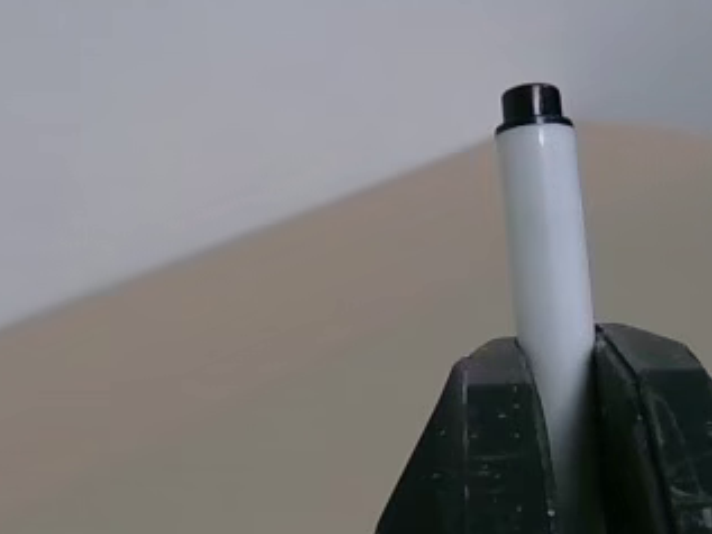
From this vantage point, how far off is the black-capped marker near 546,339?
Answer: 8.8 cm.
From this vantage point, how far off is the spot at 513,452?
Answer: 7.0 cm.
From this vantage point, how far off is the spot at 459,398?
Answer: 7.8 cm.
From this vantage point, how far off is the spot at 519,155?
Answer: 9.2 cm.
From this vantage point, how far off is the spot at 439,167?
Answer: 65.6 cm.
